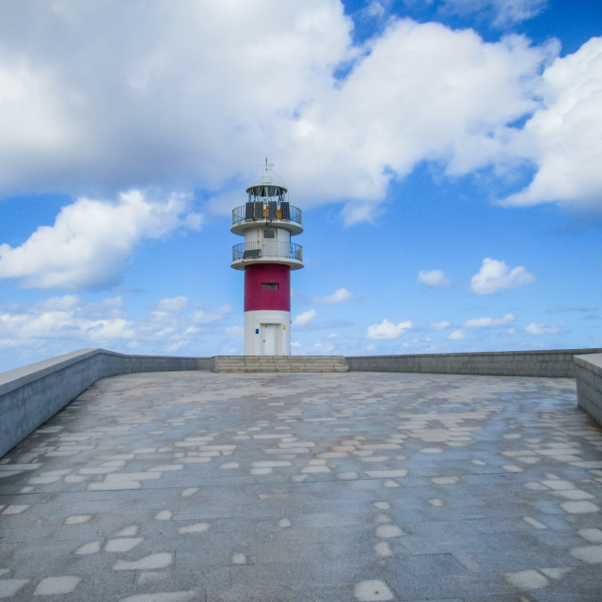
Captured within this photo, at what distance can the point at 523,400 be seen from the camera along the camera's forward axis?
9266mm

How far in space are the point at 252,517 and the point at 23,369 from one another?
16.8 feet

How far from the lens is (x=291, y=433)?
257 inches

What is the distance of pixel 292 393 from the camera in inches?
440

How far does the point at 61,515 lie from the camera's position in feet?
12.4

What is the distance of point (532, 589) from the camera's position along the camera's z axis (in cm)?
269

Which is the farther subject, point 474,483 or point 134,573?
point 474,483

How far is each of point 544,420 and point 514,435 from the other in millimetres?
1213

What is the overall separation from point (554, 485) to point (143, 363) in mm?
19427

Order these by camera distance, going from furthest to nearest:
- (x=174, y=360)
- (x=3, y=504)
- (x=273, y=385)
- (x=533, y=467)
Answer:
(x=174, y=360), (x=273, y=385), (x=533, y=467), (x=3, y=504)

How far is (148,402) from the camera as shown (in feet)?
32.4

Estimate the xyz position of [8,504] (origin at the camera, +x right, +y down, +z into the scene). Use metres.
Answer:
(-2.23, 1.55, 4.05)

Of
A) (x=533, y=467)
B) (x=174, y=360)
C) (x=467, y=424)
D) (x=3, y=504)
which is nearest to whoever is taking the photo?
(x=3, y=504)

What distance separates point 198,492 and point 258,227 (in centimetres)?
2327

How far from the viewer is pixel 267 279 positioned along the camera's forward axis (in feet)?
87.6

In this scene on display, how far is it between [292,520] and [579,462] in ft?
10.2

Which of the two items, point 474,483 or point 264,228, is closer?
point 474,483

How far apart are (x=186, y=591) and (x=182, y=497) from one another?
4.90ft

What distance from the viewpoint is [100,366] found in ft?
49.4

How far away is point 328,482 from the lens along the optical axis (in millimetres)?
4465

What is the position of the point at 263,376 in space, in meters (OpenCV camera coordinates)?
(-1.21, 2.46, 17.25)

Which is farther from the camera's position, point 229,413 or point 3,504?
point 229,413

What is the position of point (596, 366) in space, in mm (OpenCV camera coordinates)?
(3792, 838, 6805)
